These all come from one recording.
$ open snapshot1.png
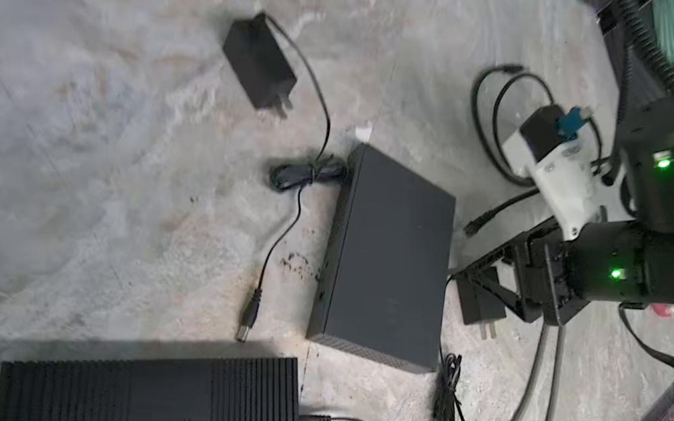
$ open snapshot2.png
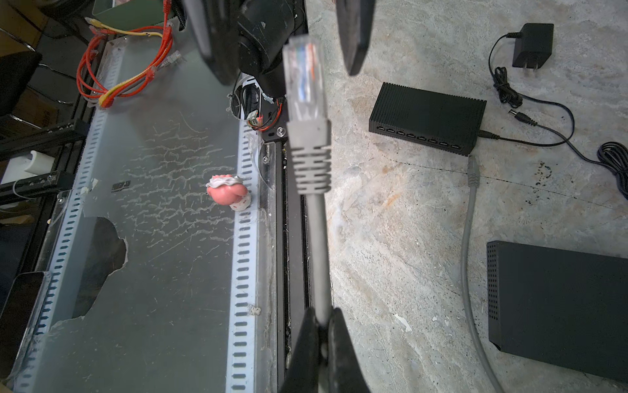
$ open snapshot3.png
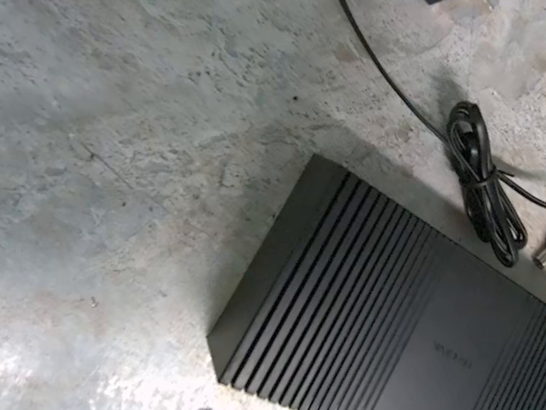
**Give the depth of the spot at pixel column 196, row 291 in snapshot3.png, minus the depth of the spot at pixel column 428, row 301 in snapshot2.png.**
-10 cm.

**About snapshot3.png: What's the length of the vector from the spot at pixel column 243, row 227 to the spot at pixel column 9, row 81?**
7 cm.

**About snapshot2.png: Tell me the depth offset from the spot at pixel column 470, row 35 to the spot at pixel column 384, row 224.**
-6 cm.

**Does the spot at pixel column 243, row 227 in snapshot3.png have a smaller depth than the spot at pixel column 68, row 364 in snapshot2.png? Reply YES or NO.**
YES.

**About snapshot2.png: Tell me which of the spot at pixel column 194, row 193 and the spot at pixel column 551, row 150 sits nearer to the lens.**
The spot at pixel column 551, row 150.

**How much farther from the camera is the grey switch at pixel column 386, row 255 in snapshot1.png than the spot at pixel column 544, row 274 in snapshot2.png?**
13 cm.

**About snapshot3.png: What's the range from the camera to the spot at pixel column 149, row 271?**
16 cm.

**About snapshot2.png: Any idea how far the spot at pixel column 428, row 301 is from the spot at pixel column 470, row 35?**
39 cm.

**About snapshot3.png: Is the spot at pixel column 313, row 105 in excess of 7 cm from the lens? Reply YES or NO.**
YES.

